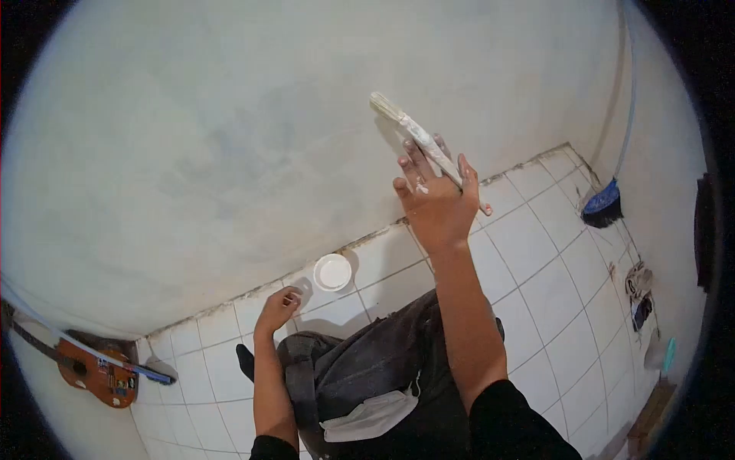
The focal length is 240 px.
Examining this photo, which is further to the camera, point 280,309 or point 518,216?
point 518,216

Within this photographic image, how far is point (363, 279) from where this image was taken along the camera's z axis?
627 millimetres

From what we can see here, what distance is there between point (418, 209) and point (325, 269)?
31.7 centimetres

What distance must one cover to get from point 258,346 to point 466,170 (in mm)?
486

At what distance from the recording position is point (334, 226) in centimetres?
56.3

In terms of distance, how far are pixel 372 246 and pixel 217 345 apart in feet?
2.007

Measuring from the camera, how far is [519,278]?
0.522 m

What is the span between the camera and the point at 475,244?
60.7cm

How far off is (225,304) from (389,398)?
0.598 metres

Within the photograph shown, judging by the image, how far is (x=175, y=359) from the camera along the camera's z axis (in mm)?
614

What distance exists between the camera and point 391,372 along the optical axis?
375 mm

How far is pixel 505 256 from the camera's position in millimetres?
560

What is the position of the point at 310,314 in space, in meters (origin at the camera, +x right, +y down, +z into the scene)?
(-0.121, 0.229, 0.622)

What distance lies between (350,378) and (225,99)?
0.502 meters

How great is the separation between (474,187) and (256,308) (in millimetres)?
674

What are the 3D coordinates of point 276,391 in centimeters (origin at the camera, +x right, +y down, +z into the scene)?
(-14.6, 29.8, 35.2)

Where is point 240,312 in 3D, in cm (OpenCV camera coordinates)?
(-36.4, 25.7, 66.0)

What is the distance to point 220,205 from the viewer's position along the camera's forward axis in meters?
0.343

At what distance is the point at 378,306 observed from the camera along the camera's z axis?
59.8 cm
